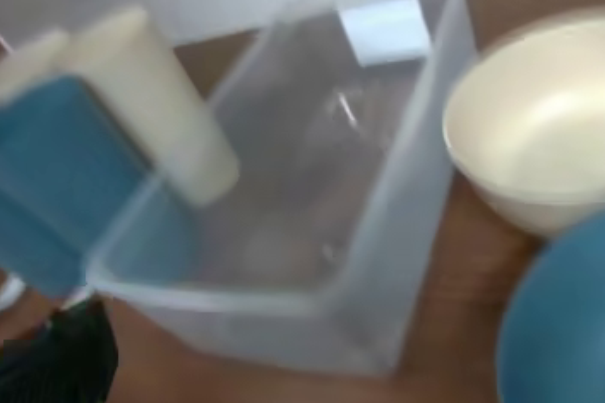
> The container near (x=290, y=295): left or right of the hand?
left
> how far do the fingers have to go forward to get to the container near (x=290, y=295)
Report lengths in millimeters.
149 mm
